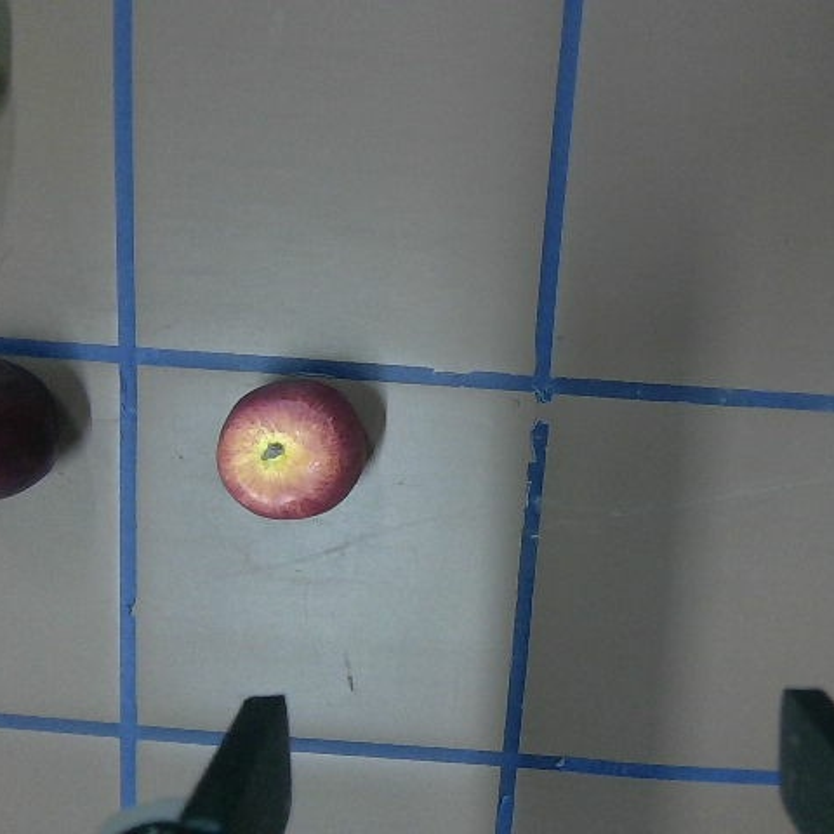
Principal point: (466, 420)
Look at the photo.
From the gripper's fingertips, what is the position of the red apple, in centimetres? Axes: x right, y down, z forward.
[-10.1, -4.2, 24.9]
